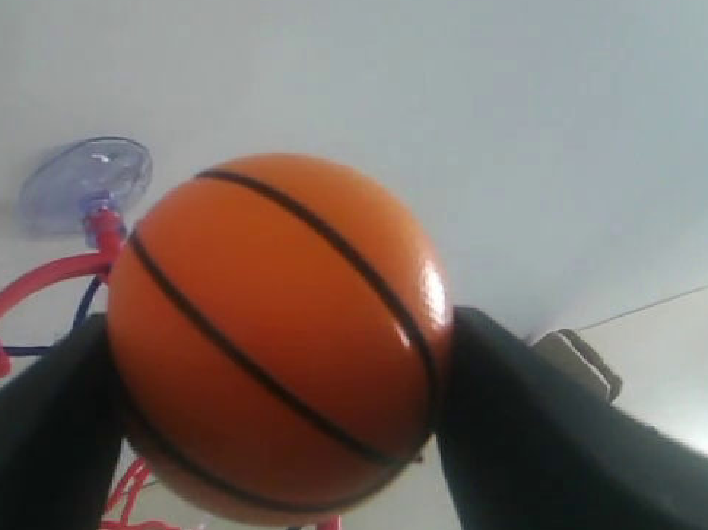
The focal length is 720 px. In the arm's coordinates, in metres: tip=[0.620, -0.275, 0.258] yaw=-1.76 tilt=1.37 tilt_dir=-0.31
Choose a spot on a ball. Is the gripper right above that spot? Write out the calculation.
Ball: at (281, 336)
Where the gripper would land: (290, 394)
Error right in the picture ≈ -0.013 m
Error up in the picture ≈ -0.009 m, after correcting for the viewing angle (in raw pixels, the point is above the landing spot)
Picture right, in the arm's axes = (cos(yaw), sin(yaw)) = (cos(-1.76), sin(-1.76)) = (-0.188, -0.982)
Picture up, in the arm's axes = (-sin(yaw), cos(yaw)) = (0.982, -0.188)
Move = error right * picture right + error up * picture up = -0.013 * (-0.188, -0.982) + (-0.009) * (0.982, -0.188) = (-0.006, 0.014) m
Goal = tip + move = (0.620, -0.275) + (-0.006, 0.014) = (0.614, -0.261) m
Distance to move = sqrt((-0.006)^2 + 0.014^2) = 0.015 m
Lined up (within 0.02 m)? 0.015 < 0.02, so yes
